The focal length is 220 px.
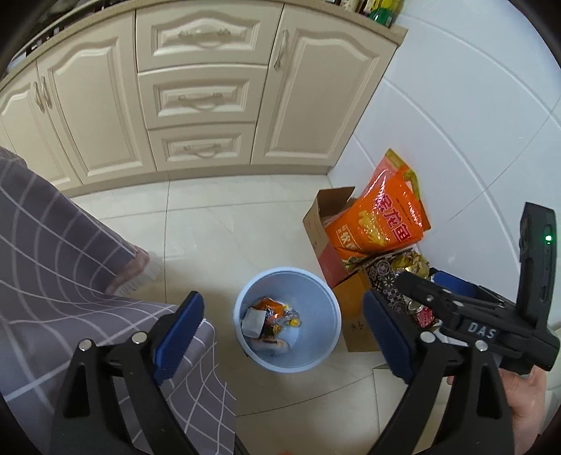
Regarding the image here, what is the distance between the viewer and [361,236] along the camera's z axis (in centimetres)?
67.1

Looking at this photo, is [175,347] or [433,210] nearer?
[175,347]

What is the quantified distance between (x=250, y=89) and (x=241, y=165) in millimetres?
365

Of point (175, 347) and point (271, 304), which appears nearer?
point (175, 347)

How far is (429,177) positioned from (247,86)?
0.623 m

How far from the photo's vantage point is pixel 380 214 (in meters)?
0.633

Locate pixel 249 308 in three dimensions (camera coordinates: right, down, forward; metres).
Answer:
(-0.103, 0.231, 0.638)

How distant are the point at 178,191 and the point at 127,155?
0.285 meters

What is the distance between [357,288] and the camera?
1.990 feet

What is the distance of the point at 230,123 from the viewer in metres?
0.672

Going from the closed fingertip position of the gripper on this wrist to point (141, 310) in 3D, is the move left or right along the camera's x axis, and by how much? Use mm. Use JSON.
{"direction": "left", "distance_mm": 126}

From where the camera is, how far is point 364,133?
2.473 feet

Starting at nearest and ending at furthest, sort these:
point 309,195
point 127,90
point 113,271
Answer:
point 113,271, point 127,90, point 309,195

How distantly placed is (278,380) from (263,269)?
1.327 feet

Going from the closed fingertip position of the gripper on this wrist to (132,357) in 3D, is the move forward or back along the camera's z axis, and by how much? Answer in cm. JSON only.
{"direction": "back", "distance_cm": 7.6}

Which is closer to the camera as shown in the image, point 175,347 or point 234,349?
point 175,347

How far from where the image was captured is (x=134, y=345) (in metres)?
0.061

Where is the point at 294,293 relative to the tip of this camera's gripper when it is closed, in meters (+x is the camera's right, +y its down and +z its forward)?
(0.036, 0.139, 0.483)

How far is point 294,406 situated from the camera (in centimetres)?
56.1

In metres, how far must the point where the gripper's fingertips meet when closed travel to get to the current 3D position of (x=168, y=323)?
0.072

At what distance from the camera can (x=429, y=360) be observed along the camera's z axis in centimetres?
5.3

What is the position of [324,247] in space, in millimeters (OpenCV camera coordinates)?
(144, 45, 719)

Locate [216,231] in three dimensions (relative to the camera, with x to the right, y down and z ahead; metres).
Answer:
(-0.252, -0.009, 0.799)

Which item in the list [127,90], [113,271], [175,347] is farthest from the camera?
[127,90]

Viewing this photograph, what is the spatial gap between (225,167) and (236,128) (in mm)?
208

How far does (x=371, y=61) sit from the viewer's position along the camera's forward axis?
51.2cm

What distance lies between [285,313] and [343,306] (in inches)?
8.05
